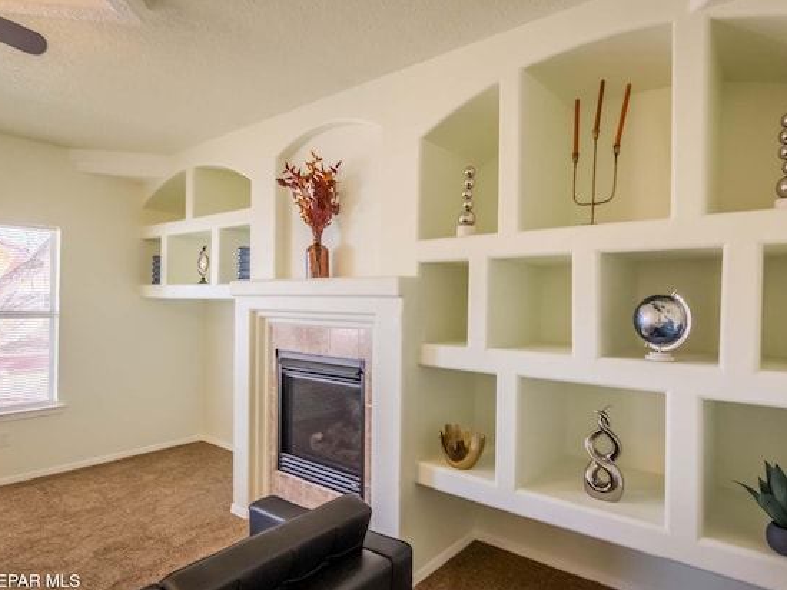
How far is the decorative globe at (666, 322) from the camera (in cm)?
183.1
